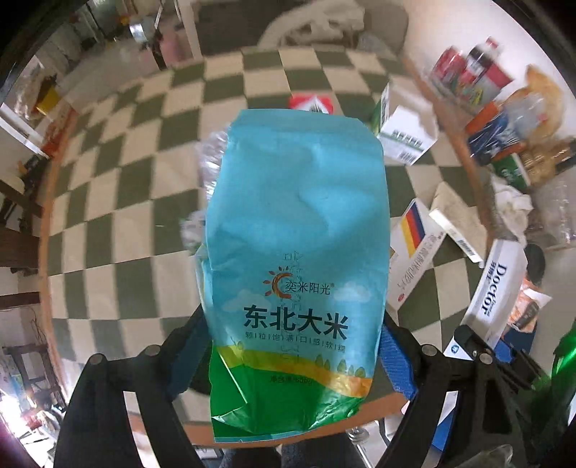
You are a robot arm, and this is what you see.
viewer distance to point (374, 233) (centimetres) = 9.3
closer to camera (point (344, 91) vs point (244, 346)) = point (244, 346)
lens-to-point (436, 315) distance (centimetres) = 26.5
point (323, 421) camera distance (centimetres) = 7.8
